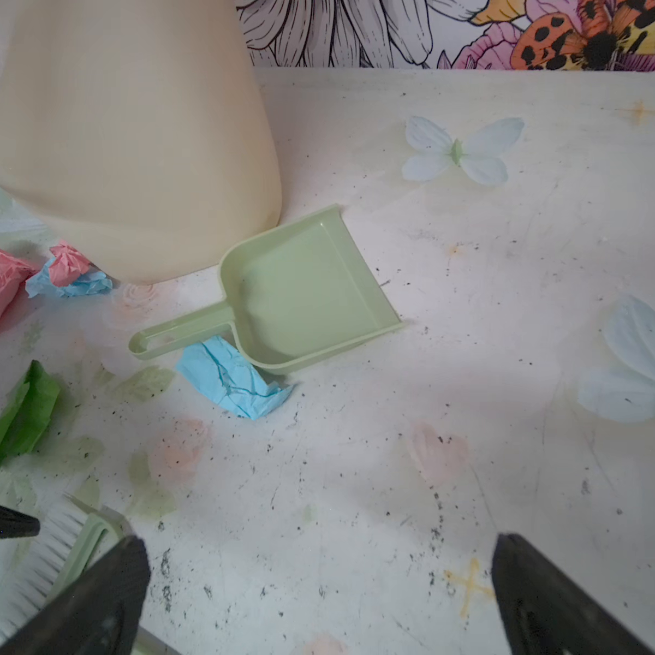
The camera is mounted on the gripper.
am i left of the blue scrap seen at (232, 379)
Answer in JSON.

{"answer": false}

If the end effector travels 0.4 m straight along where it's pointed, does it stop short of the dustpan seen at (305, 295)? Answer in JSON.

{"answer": false}

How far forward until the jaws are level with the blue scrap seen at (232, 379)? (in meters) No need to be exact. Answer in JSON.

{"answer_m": 0.16}

